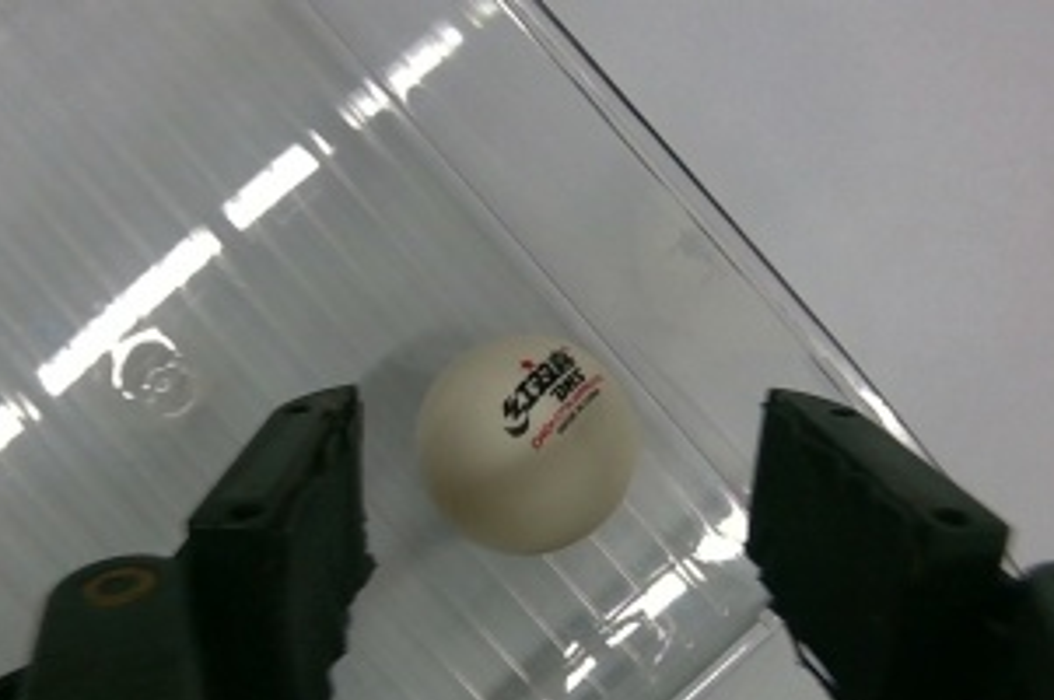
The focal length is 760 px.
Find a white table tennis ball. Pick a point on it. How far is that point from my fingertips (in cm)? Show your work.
Where the fingertips would meet: at (555, 470), depth ≈ 11.4 cm
White table tennis ball: at (530, 432), depth ≈ 13.5 cm
Ahead = object depth - fingertip depth = 13.5 - 11.4 = 2.1 cm
Right of the fingertips ≈ -0.2 cm
Down from the fingertips ≈ -0.5 cm
Total distance = sqrt(ahead^2 + right^2 + down^2) = sqrt(2.1^2 + (-0.2)^2 + (-0.5)^2) = 2.2 cm
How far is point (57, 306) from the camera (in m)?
0.160
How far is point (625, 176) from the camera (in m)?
0.165
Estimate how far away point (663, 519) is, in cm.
16.8
